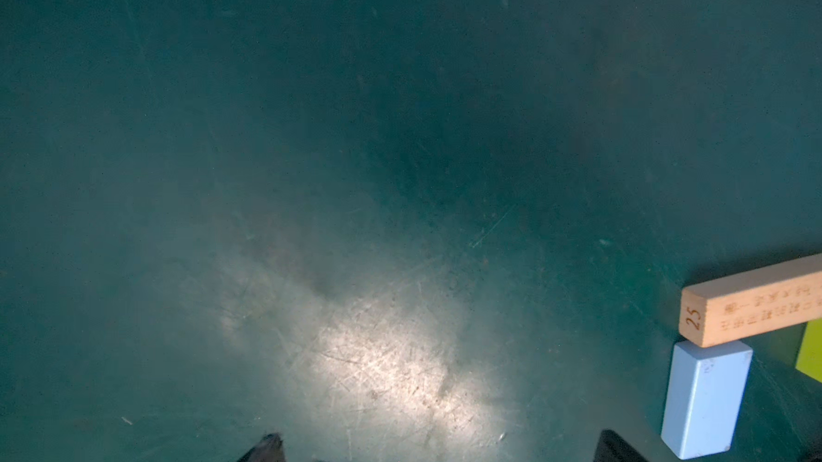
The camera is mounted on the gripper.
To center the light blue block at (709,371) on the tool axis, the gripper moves 12.8 cm right and 2.9 cm down.
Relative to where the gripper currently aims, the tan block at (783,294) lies 15.5 cm right and 0.7 cm up.
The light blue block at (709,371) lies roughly 13.9 cm from the fingertips.
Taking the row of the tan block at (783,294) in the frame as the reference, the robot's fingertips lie below it.
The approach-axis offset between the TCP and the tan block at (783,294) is 5.4 cm.
